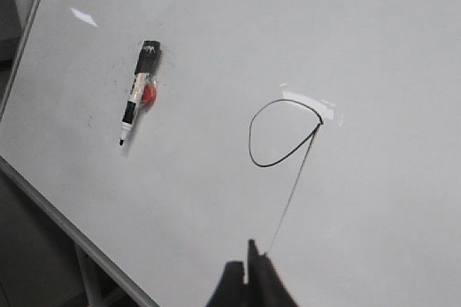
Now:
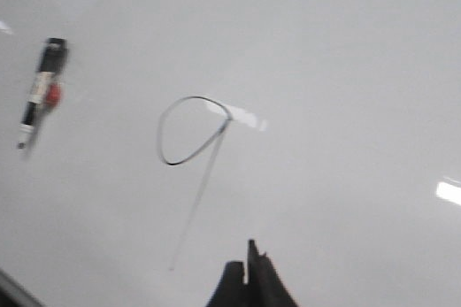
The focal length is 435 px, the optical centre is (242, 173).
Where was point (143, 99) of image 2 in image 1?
[234, 100]
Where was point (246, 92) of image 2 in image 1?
[340, 94]
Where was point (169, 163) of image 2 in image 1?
[259, 165]
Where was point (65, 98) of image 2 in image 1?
[159, 98]
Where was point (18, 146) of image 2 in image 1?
[118, 143]
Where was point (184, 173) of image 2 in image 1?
[274, 175]
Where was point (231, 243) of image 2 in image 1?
[322, 248]
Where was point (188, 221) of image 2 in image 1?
[279, 223]
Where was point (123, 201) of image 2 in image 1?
[214, 199]
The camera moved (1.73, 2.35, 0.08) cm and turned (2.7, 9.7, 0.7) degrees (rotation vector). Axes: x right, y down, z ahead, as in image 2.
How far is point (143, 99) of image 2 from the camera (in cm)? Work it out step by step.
Match in image 1: (234, 100)
Lens distortion: small
With the camera's turn undone = (234, 100) rotated by (-2.7, -9.7, -0.7) degrees = (159, 120)
Parallax in y = 120 − 99 = 21 px
Pixels from centre = 120 − 173 = -53 px
Depth = (focal length × move down − pixels from centre × move ahead) ÷ parallax = (435 × 2.35 − (-53) × 0.08) ÷ 21 = (1022.25 − (-4.24)) ÷ 21 = 1026.49 ÷ 21 = 48.9 cm
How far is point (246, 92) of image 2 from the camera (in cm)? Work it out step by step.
Match in image 1: (340, 94)
Lens distortion: small
With the camera's turn undone = (340, 94) rotated by (-2.7, -9.7, -0.7) degrees = (264, 116)
Parallax in y = 116 − 92 = 24 px
Pixels from centre = 116 − 173 = -57 px
Depth = (focal length × move down − pixels from centre × move ahead) ÷ parallax = (435 × 2.35 − (-57) × 0.08) ÷ 24 = (1022.25 − (-4.56)) ÷ 24 = 1026.81 ÷ 24 = 42.8 cm
